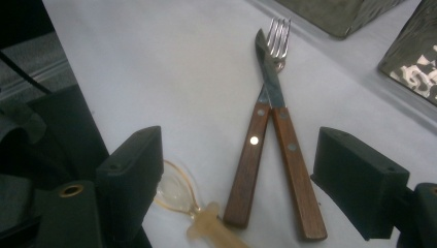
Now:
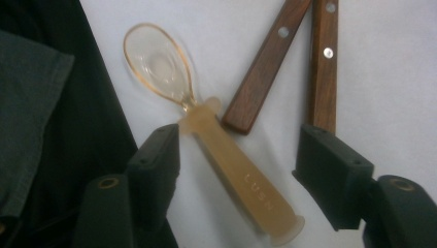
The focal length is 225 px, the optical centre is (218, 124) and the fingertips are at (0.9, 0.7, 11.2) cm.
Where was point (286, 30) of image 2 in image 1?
[255, 138]
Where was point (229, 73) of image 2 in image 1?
[222, 180]
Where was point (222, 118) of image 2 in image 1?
[223, 217]
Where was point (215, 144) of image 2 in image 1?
[222, 242]
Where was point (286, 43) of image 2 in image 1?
[258, 148]
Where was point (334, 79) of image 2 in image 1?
[303, 165]
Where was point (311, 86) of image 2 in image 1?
[288, 175]
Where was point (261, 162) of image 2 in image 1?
out of view
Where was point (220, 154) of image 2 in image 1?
out of view
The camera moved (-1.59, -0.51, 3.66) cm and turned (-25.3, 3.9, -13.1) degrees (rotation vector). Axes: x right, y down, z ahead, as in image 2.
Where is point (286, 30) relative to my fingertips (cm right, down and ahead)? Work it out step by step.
Same point in image 1: (255, 138)
Lens distortion: small
Without the rotation = (255, 138) rotated by (25.3, -3.9, 13.1) degrees = (249, 43)
Parallax in x = 249 − 286 = -37 px
Pixels from centre = 249 − 218 = 31 px
Depth = (focal length × move right − pixels from centre × move ahead) ÷ parallax = (225 × (-1.59) − 31 × 3.66) ÷ (-37) = (-357.75 − 113.46) ÷ (-37) = -471.21 ÷ (-37) = 12.7 cm
Right of the camera = (x − centre x) × depth ÷ focal length = (286 − 218) × 12.7 ÷ 225 = 3.8 cm
Down from the camera = (y − centre y) × depth ÷ focal length = (30 − 124) × 12.7 ÷ 225 = -5.3 cm
Offset = (right, down, depth) − fingertips = (3.8, -5.3, 12.7) − (0.9, 0.7, 11.2) = (2.9, -6.0, 1.5) cm
Would closing now pinch that exact spot? no
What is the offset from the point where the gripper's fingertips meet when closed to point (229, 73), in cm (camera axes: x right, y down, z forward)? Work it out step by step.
Same point in image 1: (222, 180)
Lens distortion: small
Without the rotation = (222, 180) rotated by (25.3, -3.9, 13.1) degrees = (205, 77)
Parallax in x = 205 − 229 = -24 px
Pixels from centre = 205 − 218 = -13 px
Depth = (focal length × move right − pixels from centre × move ahead) ÷ parallax = (225 × (-1.59) − (-13) × 3.66) ÷ (-24) = (-357.75 − (-47.58)) ÷ (-24) = -310.17 ÷ (-24) = 12.9 cm
Right of the camera = (x − centre x) × depth ÷ focal length = (229 − 218) × 12.9 ÷ 225 = 0.6 cm
Down from the camera = (y − centre y) × depth ÷ focal length = (73 − 124) × 12.9 ÷ 225 = -2.9 cm
Offset = (right, down, depth) − fingertips = (0.6, -2.9, 12.9) − (0.9, 0.7, 11.2) = (-0.3, -3.6, 1.7) cm
Would closing now pinch that exact spot? no
